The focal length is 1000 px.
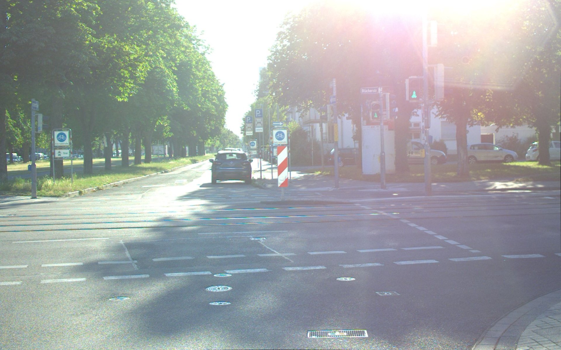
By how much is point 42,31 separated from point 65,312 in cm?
2819

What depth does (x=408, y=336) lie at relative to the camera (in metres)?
8.14

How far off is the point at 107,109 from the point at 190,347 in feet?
199

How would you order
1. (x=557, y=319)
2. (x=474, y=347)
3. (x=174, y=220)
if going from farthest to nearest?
1. (x=174, y=220)
2. (x=557, y=319)
3. (x=474, y=347)

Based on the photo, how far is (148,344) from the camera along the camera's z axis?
26.0 ft

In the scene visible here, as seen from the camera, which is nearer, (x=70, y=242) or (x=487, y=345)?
(x=487, y=345)

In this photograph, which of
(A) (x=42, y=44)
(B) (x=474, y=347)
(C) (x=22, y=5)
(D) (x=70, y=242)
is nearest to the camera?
(B) (x=474, y=347)

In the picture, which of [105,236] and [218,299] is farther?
[105,236]

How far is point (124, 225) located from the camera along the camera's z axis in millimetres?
18199

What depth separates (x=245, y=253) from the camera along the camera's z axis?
45.1 ft

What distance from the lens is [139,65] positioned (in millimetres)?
53268

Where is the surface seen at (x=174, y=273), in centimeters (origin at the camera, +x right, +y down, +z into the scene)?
(-125, 121, 1196)

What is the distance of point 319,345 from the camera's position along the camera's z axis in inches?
307

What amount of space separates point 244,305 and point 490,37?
78.0ft

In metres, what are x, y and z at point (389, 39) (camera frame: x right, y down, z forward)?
(3.70, -4.38, 33.46)

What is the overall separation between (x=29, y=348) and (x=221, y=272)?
4.31 m

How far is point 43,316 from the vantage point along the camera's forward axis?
30.1 ft

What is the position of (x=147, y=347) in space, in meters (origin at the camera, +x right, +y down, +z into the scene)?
(-1.02, 1.37, 7.83)

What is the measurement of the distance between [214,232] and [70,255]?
10.7 ft

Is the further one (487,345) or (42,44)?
(42,44)

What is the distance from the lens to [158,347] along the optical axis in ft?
25.6

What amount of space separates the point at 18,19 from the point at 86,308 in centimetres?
3347

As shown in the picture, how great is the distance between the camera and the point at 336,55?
44.8 meters
